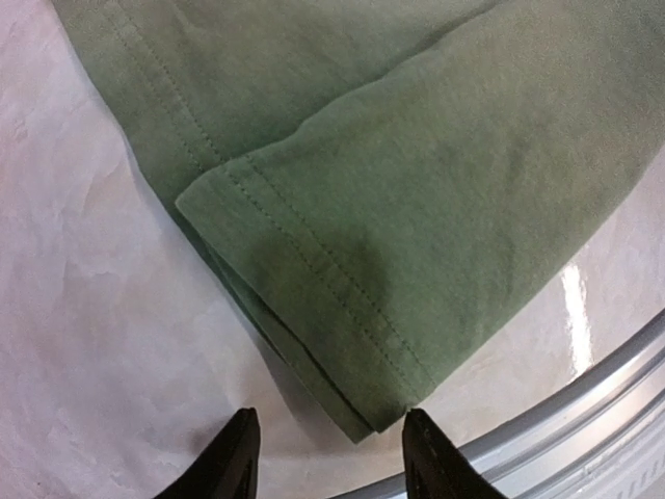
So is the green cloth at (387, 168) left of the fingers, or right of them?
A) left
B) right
B

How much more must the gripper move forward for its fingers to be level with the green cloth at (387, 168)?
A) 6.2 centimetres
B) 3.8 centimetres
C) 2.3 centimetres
B

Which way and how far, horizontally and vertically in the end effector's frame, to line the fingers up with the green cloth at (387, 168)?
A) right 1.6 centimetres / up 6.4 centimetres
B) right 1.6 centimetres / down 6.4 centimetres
A

